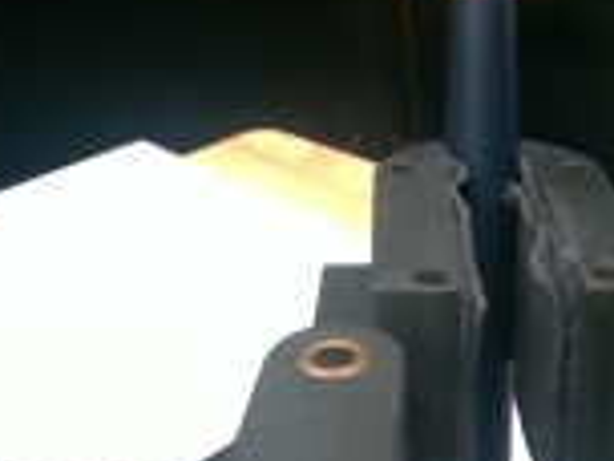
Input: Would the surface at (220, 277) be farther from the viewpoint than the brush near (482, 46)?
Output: yes
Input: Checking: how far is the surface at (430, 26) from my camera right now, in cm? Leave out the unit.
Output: 146.7
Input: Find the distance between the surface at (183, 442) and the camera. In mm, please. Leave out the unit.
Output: 344
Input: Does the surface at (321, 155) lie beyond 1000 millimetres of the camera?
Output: no
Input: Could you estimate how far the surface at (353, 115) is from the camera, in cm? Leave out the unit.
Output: 149.0
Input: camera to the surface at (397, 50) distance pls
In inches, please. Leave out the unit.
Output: 57.7
